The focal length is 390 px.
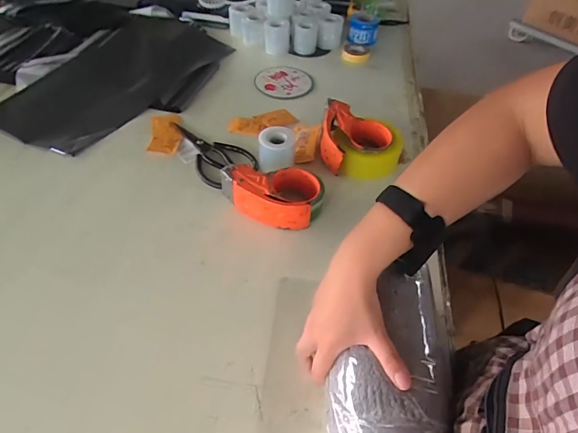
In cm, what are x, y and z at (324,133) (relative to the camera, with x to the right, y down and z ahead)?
(6.8, -15.8, 74.7)

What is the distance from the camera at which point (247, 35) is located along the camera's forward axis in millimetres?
1055

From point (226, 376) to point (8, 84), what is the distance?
802 mm

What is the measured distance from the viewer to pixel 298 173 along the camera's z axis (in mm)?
645

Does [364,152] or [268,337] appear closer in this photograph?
[268,337]

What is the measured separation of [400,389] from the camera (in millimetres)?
364

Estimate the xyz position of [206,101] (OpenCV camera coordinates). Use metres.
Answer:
(-0.180, -0.250, 0.854)

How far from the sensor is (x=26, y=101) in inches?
33.03

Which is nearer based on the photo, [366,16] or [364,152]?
[364,152]

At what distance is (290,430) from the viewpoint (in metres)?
0.438

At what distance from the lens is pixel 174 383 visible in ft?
1.520

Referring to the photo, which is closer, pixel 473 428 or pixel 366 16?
pixel 473 428

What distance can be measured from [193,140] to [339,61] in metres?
0.501

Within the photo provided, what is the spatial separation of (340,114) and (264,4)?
0.524 m

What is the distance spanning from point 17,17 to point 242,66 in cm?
60.0

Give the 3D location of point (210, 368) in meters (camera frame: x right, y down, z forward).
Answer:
(-0.097, 0.186, 0.481)

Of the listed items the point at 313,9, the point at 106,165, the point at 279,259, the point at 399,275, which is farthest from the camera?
the point at 313,9

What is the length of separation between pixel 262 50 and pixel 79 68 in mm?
454

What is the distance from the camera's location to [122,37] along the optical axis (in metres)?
0.864

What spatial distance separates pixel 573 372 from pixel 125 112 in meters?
0.848

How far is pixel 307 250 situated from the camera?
0.611 metres

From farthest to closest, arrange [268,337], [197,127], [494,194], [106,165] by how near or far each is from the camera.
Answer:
[197,127] > [106,165] > [268,337] > [494,194]

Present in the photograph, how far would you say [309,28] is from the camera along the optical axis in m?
1.050
